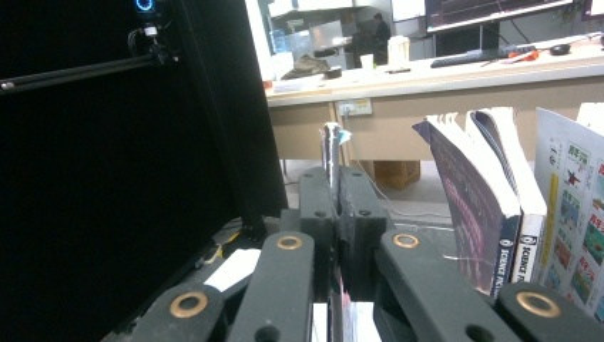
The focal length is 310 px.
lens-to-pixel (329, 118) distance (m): 1.67
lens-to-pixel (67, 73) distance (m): 1.03
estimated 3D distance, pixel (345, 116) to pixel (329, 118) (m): 0.09
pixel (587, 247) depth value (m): 0.21
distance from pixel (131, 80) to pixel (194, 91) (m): 0.29
